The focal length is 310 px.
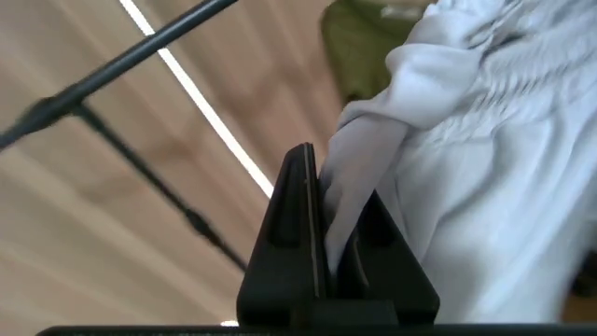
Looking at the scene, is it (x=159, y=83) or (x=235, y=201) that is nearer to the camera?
(x=159, y=83)

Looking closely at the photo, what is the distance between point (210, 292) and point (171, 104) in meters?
0.691

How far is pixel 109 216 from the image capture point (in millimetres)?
784

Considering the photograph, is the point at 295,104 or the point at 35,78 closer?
the point at 35,78

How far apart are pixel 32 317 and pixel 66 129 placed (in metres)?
0.646

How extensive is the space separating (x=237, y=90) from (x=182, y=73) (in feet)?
0.404

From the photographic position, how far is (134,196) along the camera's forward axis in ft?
2.532

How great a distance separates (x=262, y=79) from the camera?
2.314ft

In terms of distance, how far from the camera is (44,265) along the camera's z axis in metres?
0.804

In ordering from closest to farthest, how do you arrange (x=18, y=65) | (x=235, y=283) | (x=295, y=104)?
1. (x=18, y=65)
2. (x=295, y=104)
3. (x=235, y=283)

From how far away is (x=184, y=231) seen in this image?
0.875 meters

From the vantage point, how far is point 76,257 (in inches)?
32.36

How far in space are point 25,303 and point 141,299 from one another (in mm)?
296

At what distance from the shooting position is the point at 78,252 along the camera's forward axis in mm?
815

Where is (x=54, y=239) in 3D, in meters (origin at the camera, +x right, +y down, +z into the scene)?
(-0.624, 0.180, 0.773)

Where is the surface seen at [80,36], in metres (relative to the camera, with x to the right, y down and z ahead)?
(-0.405, -0.251, 0.562)

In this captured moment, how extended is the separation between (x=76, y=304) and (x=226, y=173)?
62.9 centimetres

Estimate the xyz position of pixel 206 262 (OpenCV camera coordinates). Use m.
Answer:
(-0.286, 0.298, 0.966)

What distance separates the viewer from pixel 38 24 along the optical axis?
0.537 m

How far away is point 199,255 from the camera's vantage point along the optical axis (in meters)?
0.940

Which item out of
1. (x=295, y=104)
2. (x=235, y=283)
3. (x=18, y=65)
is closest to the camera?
(x=18, y=65)

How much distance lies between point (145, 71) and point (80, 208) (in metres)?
0.395

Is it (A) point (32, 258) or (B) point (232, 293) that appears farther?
(B) point (232, 293)
